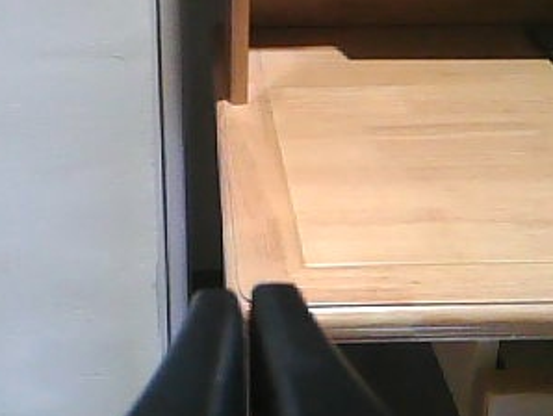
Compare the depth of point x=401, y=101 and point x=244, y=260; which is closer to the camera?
Point x=244, y=260, it seems.

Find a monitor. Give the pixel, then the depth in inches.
I don't see a monitor.

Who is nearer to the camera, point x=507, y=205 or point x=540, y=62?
That's point x=507, y=205.

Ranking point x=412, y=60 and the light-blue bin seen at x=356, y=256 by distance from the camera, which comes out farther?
No light-blue bin in view, so I can't say.

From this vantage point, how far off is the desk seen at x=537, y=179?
26.1 inches or so.

